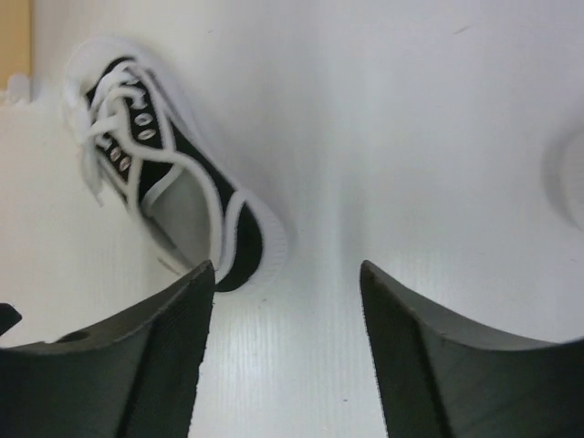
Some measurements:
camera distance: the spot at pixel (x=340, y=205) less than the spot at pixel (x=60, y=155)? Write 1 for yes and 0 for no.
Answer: 1
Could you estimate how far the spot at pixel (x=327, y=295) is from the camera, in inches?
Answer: 10.9 inches, roughly.
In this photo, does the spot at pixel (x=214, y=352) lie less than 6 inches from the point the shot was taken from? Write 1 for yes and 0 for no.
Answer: 0
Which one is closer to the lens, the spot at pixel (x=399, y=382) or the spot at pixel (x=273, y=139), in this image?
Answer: Looks like the spot at pixel (x=399, y=382).
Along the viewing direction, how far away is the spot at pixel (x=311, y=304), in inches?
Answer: It's 10.9 inches away.
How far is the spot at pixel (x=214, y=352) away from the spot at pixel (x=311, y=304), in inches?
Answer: Around 3.5 inches.
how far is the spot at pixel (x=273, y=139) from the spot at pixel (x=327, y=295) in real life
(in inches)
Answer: About 5.2 inches.
